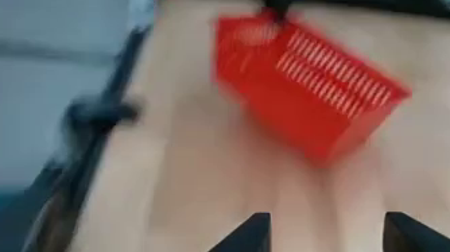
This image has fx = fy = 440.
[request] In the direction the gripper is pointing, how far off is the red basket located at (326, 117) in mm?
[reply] 233 millimeters
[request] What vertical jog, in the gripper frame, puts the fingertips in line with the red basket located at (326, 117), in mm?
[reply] 38 millimeters down
